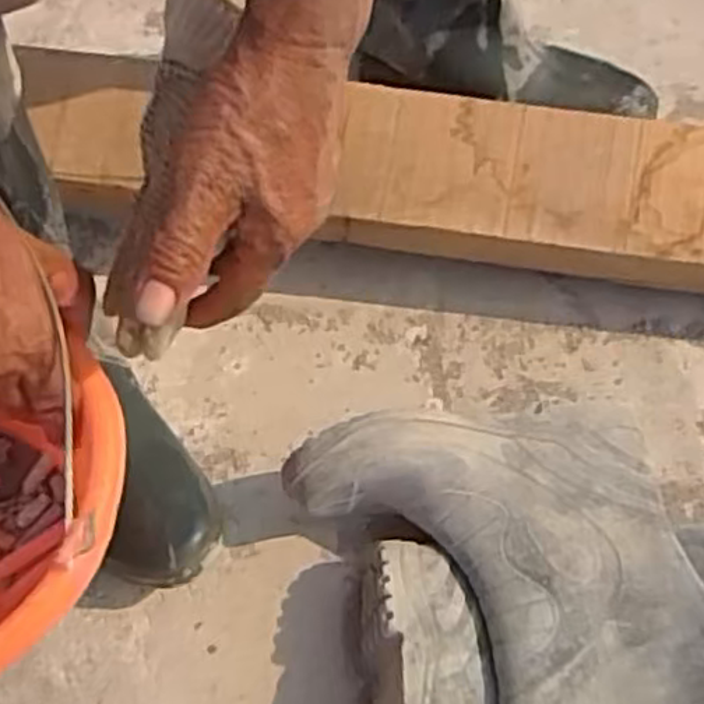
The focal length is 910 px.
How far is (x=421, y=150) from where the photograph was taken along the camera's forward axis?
0.734 m

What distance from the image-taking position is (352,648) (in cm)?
62.8

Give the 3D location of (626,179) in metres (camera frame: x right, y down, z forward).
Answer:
(0.209, -0.128, 0.723)

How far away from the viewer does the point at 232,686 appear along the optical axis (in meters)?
0.613

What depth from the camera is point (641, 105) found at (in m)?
0.814

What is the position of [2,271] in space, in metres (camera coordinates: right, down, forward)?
(-0.149, -0.033, 0.391)

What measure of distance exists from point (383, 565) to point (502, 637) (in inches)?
3.54

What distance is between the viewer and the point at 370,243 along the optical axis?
0.792m

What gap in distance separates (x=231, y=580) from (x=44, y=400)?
276mm

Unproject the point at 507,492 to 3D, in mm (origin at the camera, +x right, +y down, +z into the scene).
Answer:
(104, 95, 608)

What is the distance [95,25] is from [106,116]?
29.2 centimetres

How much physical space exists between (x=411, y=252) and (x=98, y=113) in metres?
0.272

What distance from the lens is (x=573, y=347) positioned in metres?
0.757

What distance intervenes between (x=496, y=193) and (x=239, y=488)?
30.0cm

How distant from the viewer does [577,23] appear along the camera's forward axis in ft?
3.118

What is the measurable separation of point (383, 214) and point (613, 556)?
0.309 metres

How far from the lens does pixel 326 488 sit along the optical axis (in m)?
0.594

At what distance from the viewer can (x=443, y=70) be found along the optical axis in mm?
816
